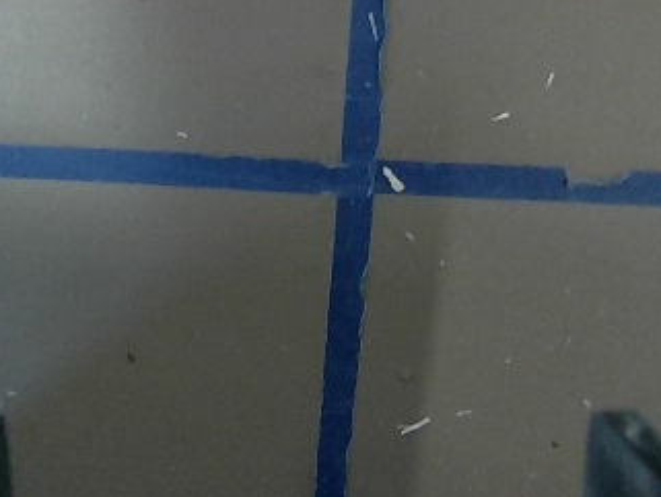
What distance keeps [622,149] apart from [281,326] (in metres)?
0.104

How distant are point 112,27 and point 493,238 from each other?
0.382 feet

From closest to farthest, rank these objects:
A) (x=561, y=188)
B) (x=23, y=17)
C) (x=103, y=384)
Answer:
(x=23, y=17) → (x=561, y=188) → (x=103, y=384)

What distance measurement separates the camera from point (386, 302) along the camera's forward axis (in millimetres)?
276

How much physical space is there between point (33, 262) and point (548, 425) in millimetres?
157

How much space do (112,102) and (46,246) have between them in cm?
4.8

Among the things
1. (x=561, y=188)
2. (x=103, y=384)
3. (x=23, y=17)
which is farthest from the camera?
(x=103, y=384)

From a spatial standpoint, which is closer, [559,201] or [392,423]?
[559,201]

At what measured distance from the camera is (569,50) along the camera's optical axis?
0.809 feet

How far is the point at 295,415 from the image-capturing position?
0.954ft

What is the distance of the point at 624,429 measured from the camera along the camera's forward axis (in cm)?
14.0

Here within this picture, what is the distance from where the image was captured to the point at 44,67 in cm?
24.4

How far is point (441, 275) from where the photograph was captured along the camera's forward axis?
0.894 ft

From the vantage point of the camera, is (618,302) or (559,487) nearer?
(618,302)

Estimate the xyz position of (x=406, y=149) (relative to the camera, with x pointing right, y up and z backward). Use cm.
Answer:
(2.0, 2.6, -25.7)

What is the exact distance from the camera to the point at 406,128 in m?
0.254

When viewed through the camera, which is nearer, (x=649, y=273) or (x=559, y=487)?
(x=649, y=273)

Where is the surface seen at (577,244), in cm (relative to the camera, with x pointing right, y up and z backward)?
(6.6, 0.1, -26.9)

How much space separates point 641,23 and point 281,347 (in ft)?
0.424

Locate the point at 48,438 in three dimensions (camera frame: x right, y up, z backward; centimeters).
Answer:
(-8.7, -5.9, -29.3)

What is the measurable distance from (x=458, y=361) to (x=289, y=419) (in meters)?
0.053

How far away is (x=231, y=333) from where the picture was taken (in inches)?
10.98

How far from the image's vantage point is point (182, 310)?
0.904ft
